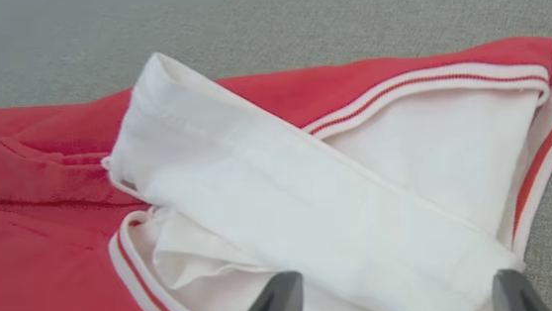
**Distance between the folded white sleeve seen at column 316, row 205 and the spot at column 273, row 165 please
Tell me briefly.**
Close to 2.0 centimeters.

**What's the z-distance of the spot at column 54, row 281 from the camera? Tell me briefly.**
Somewhere near 20.8 centimeters.

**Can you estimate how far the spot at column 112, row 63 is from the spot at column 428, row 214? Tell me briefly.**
It comes to 25.6 centimeters.

